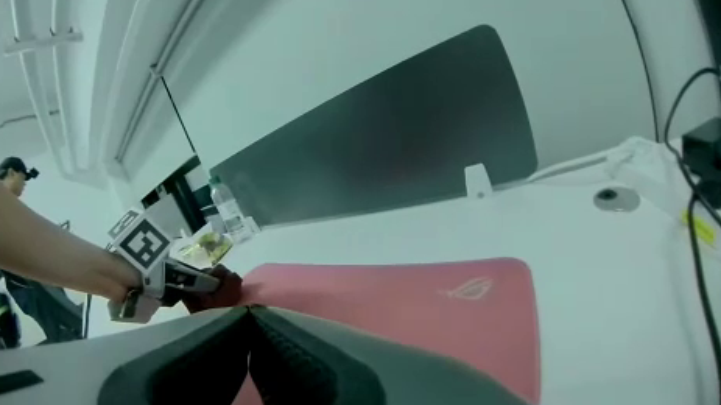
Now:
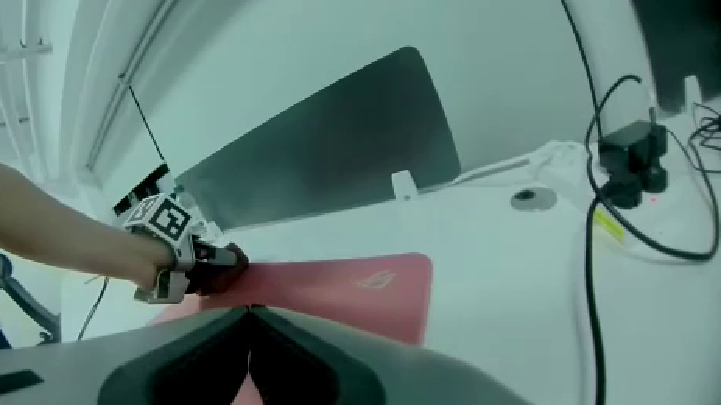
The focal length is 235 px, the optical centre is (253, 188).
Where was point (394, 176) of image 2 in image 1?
[467, 170]
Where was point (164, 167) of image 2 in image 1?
[195, 159]
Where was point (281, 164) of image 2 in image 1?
[333, 154]
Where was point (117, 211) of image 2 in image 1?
[145, 203]
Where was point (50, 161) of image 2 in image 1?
[80, 152]
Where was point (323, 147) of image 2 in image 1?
[384, 135]
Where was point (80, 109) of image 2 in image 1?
[110, 101]
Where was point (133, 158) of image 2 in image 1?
[163, 150]
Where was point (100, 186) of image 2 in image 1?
[129, 178]
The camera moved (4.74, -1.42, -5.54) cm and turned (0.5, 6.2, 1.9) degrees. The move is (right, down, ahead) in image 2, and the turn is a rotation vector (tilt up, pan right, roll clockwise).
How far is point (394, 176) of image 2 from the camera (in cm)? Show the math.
Same point in image 1: (467, 170)
Lens distortion: too large to triangulate
Depth ≈ 39.7 cm
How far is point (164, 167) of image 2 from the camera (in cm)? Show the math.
Same point in image 1: (195, 159)
Lens distortion: small
With the camera's turn undone = (195, 159) rotated by (-0.5, -6.2, -1.9) degrees = (166, 163)
Parallax in y = 163 − 167 = -4 px, too small to triangulate
Depth ≈ 150.5 cm
